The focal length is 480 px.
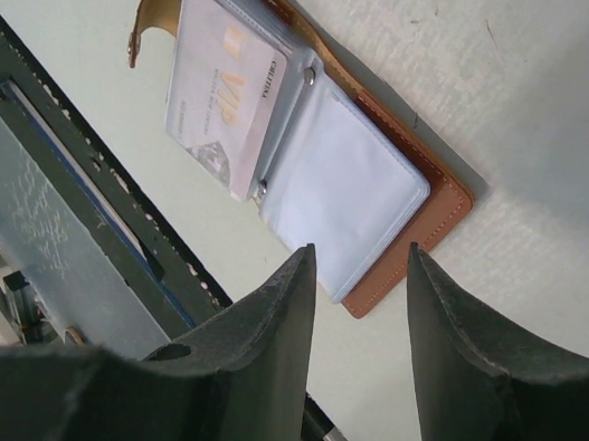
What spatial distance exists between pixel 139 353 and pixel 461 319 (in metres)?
0.516

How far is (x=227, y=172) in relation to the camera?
24.2 cm

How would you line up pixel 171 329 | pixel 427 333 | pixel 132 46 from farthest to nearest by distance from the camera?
pixel 171 329 > pixel 132 46 > pixel 427 333

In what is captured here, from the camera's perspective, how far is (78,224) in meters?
0.495

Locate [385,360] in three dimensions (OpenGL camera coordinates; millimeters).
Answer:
(46, -71, -243)

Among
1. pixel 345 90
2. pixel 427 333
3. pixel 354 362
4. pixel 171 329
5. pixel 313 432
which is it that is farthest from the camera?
pixel 171 329

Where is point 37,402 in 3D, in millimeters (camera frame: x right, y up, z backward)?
(-16, -12, -34)

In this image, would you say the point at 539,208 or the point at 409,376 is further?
the point at 409,376

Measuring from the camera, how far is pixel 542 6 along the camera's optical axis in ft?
0.393

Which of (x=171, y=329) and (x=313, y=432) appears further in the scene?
(x=171, y=329)

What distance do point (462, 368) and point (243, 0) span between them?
16.7cm

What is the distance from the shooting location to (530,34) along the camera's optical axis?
0.410 feet

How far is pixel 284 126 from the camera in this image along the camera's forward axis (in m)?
0.205

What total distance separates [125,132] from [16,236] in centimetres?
48.1

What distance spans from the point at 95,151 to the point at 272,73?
0.249 meters

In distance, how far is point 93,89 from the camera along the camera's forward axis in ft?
1.155

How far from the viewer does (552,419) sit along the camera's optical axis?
4.2cm

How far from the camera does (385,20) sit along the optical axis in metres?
0.158

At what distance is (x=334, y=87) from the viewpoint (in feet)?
0.577

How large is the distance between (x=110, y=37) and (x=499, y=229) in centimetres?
25.6

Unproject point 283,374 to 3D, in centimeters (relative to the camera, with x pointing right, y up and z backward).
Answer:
(-0.2, -2.8, -8.9)

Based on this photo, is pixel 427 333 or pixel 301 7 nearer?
pixel 427 333

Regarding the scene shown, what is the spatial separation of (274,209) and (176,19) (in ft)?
0.330
